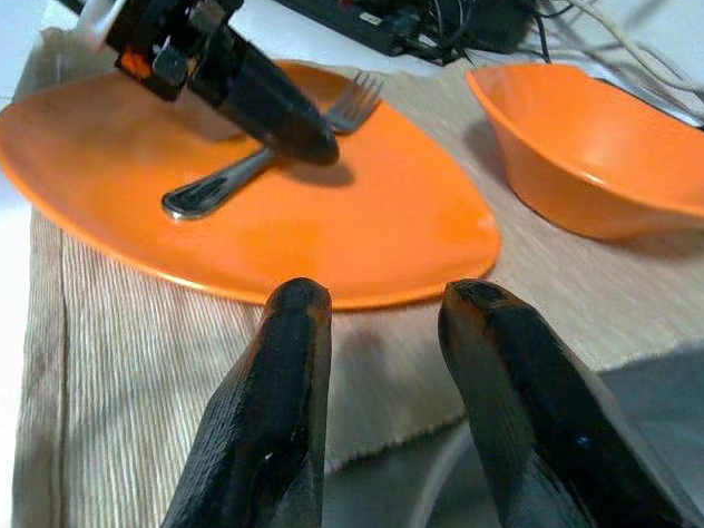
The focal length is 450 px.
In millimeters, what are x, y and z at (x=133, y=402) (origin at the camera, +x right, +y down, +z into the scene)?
(-59, 37, 120)

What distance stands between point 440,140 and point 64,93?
0.725 ft

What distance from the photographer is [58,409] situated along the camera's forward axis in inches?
4.51

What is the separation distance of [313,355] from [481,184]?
8.97 inches

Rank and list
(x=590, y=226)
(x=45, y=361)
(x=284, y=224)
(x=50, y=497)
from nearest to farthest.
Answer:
(x=50, y=497), (x=45, y=361), (x=284, y=224), (x=590, y=226)

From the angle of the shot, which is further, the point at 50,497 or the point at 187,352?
the point at 187,352

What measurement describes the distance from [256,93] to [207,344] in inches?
4.44

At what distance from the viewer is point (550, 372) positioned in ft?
0.21

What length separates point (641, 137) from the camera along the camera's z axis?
1.033 feet

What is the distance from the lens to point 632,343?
19.3 cm

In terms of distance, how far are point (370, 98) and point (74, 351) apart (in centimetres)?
24.0

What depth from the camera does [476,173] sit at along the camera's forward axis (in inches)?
11.13

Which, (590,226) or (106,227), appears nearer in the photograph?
(106,227)

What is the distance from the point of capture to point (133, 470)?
0.354 ft

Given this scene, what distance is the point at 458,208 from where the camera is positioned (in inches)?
9.21

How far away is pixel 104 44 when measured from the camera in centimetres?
17.6

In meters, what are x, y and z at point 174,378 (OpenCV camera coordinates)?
(-0.051, 0.033, 0.128)
